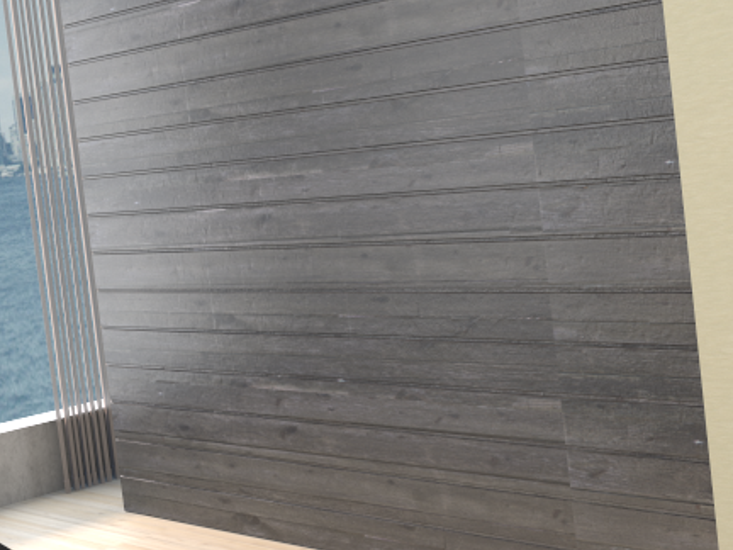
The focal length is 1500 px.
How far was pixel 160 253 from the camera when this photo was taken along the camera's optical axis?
15.5 feet

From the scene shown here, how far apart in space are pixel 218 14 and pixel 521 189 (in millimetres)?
1230

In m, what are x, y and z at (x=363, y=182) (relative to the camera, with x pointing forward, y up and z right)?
(4.00, 0.25, -0.01)

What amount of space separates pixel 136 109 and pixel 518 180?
1.59 m

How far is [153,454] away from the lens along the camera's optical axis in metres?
4.93

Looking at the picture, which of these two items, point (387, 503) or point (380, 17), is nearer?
point (380, 17)

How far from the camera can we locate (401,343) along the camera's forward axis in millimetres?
3983

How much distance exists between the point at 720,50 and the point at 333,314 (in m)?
2.18

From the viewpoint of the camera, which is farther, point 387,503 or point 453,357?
point 387,503

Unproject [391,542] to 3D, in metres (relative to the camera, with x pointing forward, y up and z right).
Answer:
(4.13, -0.73, 0.07)

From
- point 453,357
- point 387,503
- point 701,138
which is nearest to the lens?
point 701,138

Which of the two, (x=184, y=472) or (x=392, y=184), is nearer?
(x=392, y=184)

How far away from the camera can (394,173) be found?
3905 mm

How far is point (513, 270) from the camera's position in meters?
3.65

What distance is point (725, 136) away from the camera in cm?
213

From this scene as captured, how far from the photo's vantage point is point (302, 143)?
163 inches

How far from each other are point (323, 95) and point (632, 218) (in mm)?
1057

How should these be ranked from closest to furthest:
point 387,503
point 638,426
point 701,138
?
point 701,138
point 638,426
point 387,503

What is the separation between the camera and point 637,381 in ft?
11.2

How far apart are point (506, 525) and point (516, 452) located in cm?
20

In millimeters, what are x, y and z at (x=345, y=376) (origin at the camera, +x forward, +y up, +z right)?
(4170, -278, -59)

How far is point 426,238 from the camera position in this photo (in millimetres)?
3853

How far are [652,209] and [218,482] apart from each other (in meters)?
1.92
